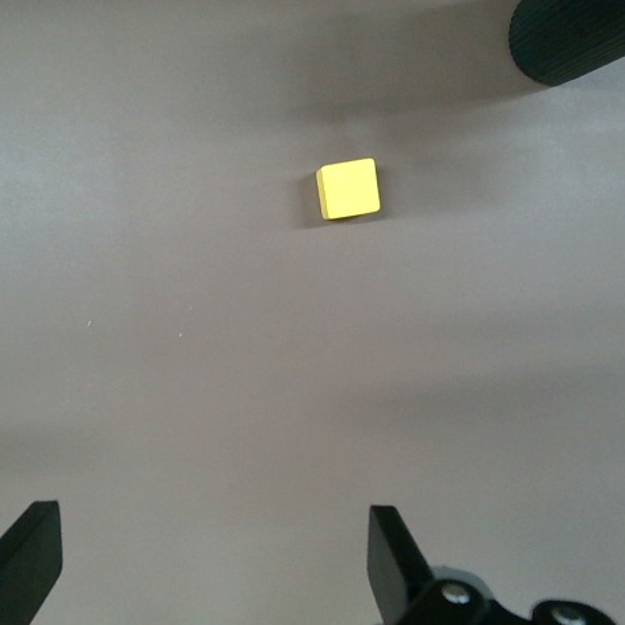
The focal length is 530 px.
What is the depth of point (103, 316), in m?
0.565
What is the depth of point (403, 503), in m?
0.602
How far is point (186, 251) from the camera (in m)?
0.552
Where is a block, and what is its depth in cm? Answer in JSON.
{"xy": [347, 190], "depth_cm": 49.3}
